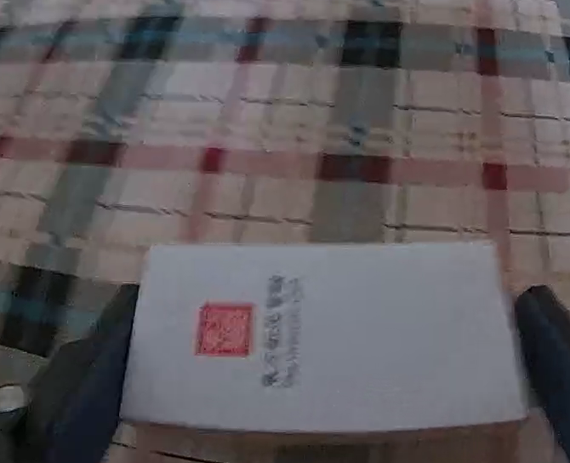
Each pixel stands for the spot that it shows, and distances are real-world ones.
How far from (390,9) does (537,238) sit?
0.104 m

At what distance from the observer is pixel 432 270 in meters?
0.100

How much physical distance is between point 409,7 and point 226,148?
0.092 meters

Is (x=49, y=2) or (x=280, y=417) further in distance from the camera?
(x=49, y=2)

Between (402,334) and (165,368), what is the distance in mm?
45

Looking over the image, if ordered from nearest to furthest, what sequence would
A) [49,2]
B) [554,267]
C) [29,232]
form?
[554,267]
[29,232]
[49,2]

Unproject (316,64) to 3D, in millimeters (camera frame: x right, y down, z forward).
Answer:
(10, -57, 173)

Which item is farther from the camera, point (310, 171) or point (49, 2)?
point (49, 2)

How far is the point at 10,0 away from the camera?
8.44 inches

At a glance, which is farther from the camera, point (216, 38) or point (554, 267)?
point (216, 38)

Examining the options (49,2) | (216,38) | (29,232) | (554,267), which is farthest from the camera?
(49,2)

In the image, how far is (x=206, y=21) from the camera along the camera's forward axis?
188 millimetres

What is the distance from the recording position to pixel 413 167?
0.491 ft

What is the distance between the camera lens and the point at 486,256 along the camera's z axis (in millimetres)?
100

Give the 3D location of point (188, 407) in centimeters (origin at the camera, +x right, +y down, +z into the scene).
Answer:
(-1.8, 3.3, 9.2)

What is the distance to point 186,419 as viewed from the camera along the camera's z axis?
0.091 metres

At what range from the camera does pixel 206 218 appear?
0.148 meters

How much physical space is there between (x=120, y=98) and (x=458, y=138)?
0.115 meters

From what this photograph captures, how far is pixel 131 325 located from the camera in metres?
0.101

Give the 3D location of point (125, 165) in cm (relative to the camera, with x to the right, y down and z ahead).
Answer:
(-5.1, -2.0, 15.9)

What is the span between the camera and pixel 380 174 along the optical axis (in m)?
0.150

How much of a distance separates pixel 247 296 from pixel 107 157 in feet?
0.284

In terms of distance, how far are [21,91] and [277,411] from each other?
0.528ft
